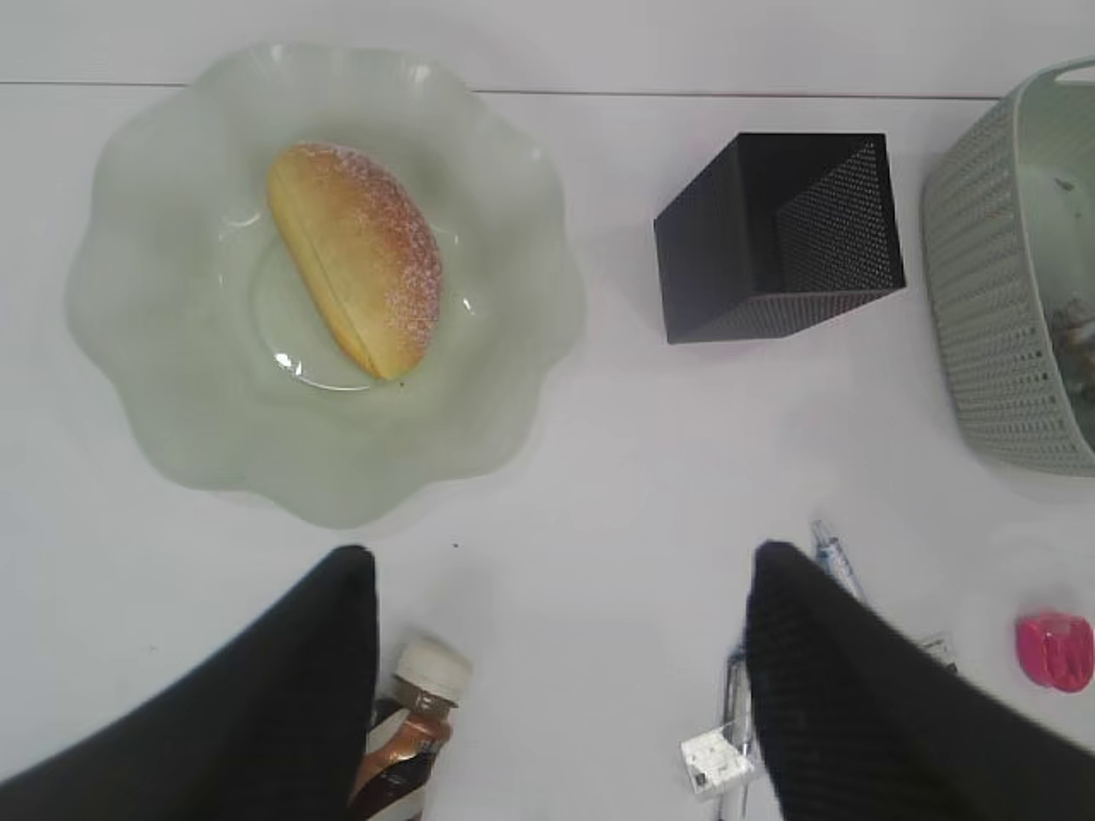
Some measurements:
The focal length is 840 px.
Operator: Which side should I shove the basket at (x=1001, y=291) from, left or right, so it slides out of the frame across the more distant side edge?
Robot: right
Operator: To slide the basket at (x=1001, y=291) toward the centre of the photo, which side of it should I push, right or left?
Robot: right
